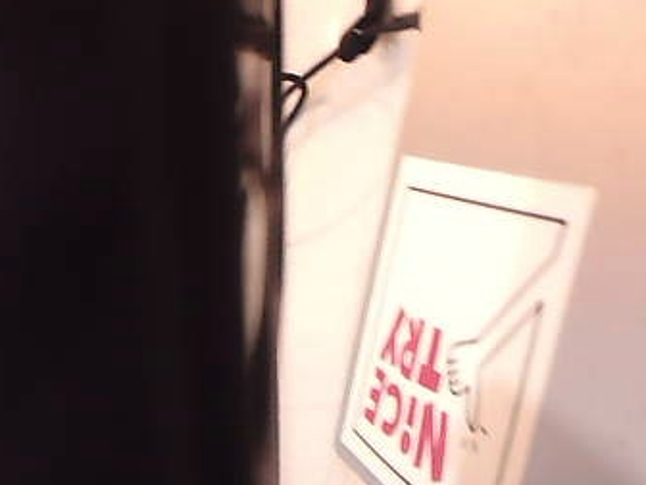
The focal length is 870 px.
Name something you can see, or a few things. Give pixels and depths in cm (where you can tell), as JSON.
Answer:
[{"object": "red-white sticker", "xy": [460, 374], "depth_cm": 21.5}, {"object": "phone", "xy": [68, 308]}]

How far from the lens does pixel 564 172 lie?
19.0 centimetres

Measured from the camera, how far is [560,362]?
18.1 centimetres

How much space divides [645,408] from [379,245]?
0.403ft

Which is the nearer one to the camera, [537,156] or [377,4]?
[537,156]

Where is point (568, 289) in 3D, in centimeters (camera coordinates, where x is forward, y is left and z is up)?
(18.2, -5.1, -1.0)

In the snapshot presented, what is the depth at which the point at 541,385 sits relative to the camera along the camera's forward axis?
185 mm

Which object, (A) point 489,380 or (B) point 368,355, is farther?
(B) point 368,355

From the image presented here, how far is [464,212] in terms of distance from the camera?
0.23m

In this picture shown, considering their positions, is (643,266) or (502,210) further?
(502,210)

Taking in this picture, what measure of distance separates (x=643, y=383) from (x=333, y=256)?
0.664 ft

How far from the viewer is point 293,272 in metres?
0.39

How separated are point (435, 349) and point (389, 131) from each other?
0.12 m

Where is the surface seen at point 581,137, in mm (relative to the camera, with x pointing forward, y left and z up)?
(187, -55, 22)

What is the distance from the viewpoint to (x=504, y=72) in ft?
0.72

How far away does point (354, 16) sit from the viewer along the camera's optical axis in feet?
1.22

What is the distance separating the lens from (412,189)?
255 mm
